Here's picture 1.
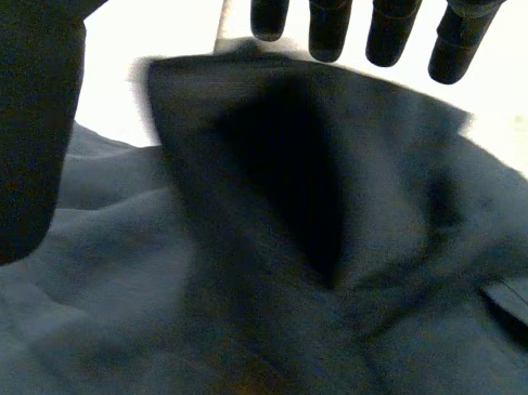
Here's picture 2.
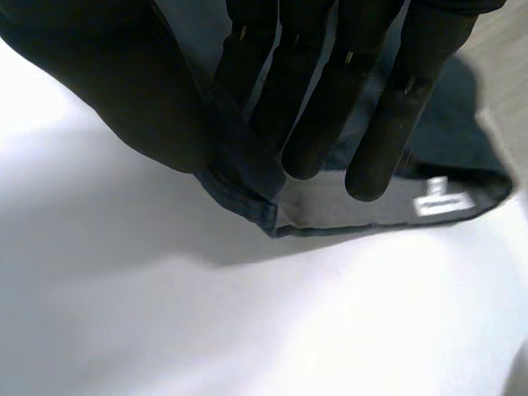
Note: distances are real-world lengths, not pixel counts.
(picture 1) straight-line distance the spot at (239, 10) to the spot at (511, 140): 21 in.
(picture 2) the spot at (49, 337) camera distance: 5 in.
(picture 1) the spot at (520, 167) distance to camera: 21 in.
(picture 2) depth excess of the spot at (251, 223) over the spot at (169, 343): 2 in.
